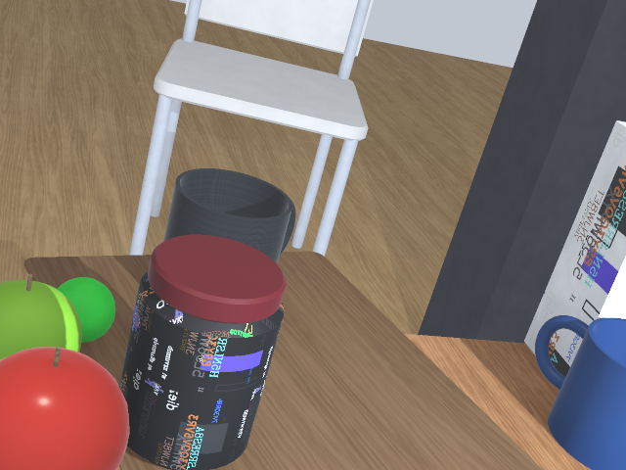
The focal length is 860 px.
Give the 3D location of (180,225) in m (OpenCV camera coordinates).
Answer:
(-0.093, -0.007, 0.603)

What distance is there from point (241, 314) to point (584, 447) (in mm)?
285

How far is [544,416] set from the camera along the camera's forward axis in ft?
2.078

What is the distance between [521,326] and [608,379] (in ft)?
3.883

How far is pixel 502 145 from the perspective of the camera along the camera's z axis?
5.567ft

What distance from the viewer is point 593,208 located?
0.667 m

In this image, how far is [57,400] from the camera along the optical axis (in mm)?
394

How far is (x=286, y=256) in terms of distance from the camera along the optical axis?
0.764 meters

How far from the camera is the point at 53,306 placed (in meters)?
0.485

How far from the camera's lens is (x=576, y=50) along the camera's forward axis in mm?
1510

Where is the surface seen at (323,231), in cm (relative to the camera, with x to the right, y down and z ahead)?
(2.1, -0.7, 181.0)

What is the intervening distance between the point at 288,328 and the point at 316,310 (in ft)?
0.143

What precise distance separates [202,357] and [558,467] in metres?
0.276

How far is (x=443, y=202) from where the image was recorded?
2.864m

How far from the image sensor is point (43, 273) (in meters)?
0.630

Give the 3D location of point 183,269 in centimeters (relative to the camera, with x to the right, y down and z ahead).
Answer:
(-6.8, 1.8, 44.8)

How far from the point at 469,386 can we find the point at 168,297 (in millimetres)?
292

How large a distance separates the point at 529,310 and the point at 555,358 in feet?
3.461
